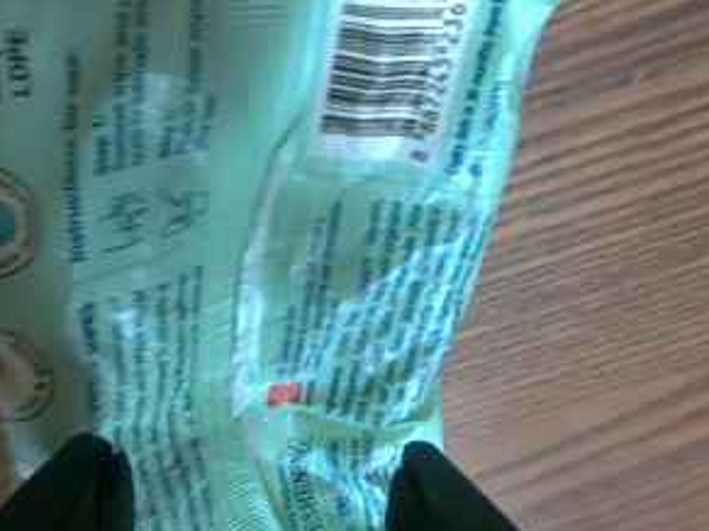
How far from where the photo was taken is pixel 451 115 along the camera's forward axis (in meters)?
0.094

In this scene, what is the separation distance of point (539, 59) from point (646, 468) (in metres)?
0.123

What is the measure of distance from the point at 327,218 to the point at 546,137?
49 mm

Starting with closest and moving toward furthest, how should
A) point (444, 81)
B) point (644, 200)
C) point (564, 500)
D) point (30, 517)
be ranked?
point (30, 517) → point (444, 81) → point (644, 200) → point (564, 500)

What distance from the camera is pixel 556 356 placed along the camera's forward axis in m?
0.167

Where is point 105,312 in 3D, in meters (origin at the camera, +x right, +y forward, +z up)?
(-0.030, 0.093, -0.006)

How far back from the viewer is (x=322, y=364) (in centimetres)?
10.9

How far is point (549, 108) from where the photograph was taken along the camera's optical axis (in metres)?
0.126

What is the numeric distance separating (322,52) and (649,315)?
0.349 feet

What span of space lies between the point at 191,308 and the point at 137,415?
1.8 centimetres

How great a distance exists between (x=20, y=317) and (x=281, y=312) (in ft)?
0.106

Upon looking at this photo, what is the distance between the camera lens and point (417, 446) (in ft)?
0.307

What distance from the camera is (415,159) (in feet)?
0.316

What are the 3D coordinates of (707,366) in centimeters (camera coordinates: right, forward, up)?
(7.4, 18.1, -2.1)

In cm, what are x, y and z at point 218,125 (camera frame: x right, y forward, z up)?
(-1.5, 8.5, 1.5)

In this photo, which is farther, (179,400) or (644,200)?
(644,200)

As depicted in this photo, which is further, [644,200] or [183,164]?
[644,200]

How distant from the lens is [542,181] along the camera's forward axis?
0.136 m

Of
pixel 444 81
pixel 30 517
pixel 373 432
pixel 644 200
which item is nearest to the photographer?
pixel 30 517

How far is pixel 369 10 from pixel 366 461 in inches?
2.66

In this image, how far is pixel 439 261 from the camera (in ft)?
0.347

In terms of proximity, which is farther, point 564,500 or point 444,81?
point 564,500

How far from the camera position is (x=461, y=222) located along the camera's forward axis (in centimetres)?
10.4
